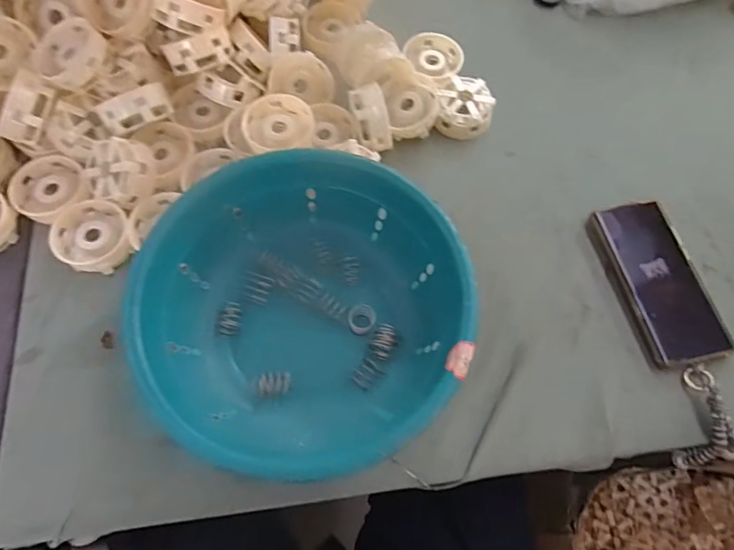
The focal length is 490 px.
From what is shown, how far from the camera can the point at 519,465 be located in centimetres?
42.9

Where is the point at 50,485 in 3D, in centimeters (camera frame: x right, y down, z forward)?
(-25.7, 17.1, 40.1)

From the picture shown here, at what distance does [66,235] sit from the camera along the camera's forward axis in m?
0.465

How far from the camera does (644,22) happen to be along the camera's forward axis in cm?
65.3

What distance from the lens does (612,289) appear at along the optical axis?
0.492m

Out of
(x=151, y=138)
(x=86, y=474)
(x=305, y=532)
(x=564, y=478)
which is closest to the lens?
(x=86, y=474)

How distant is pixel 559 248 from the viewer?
0.509 meters

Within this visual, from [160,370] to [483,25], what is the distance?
0.579 metres

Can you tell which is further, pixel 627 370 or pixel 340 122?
pixel 340 122

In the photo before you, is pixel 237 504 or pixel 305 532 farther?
pixel 305 532

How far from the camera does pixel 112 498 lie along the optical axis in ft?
1.323

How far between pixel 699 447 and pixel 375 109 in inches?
17.36

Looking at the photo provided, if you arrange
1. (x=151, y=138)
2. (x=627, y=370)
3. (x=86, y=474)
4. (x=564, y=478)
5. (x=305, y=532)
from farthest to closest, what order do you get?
(x=564, y=478) > (x=305, y=532) > (x=151, y=138) > (x=627, y=370) > (x=86, y=474)

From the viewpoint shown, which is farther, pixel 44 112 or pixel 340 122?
pixel 340 122

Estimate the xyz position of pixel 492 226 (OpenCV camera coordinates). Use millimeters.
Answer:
(133, -51, 523)

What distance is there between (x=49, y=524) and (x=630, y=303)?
0.545 m

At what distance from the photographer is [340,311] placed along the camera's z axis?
45.0 centimetres

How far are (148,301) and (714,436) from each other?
19.67 inches

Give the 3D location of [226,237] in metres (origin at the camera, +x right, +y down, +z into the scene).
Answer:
(-0.130, -0.035, 0.456)

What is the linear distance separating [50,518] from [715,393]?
1.879ft

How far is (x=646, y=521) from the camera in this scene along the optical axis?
0.828 m

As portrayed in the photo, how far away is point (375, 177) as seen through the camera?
0.450 metres

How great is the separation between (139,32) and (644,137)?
0.562 meters
